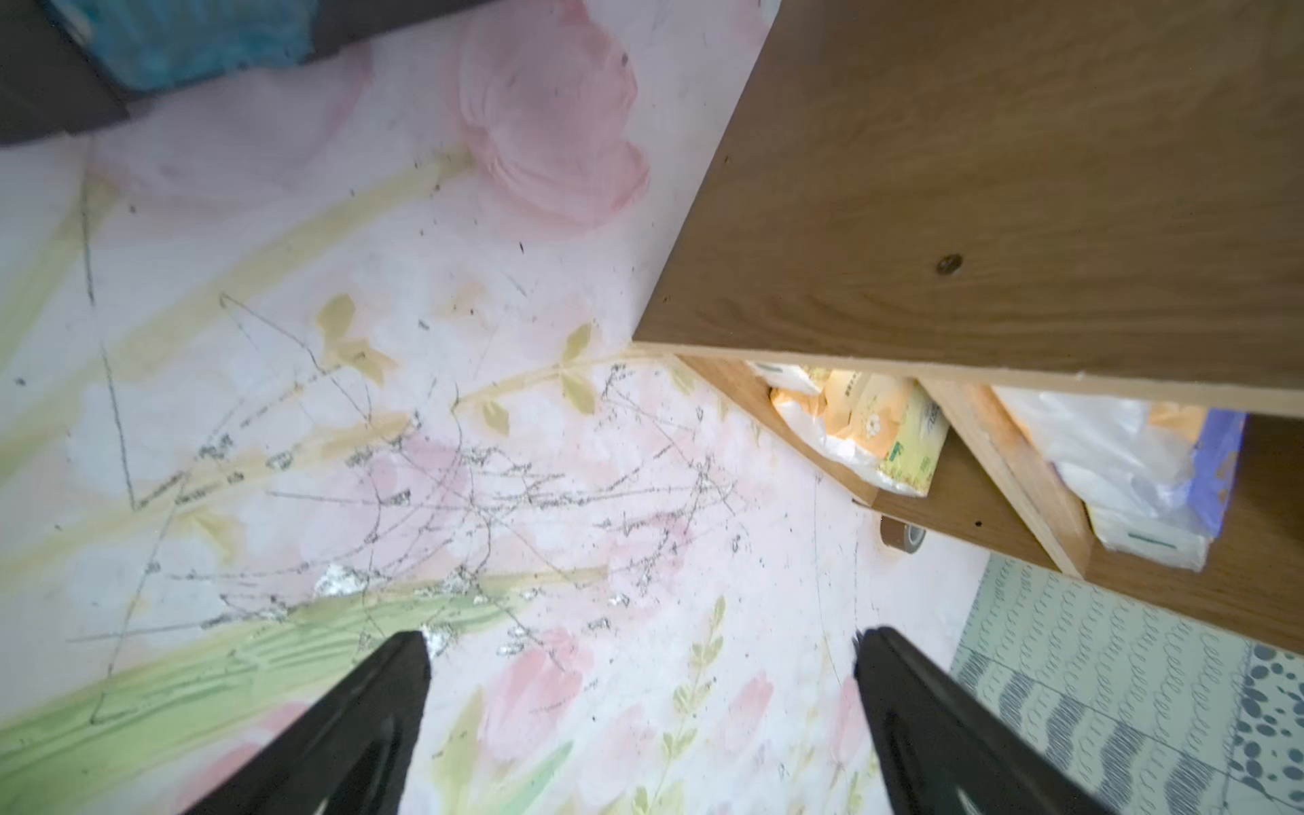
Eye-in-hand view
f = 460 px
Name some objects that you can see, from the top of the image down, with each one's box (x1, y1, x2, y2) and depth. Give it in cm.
wooden shelf: [635, 0, 1304, 416]; 12.8 cm
white plastic package: [748, 362, 831, 396]; 28.5 cm
yellow plastic package: [772, 371, 949, 496]; 34.4 cm
white plastic package: [994, 387, 1244, 570]; 19.4 cm

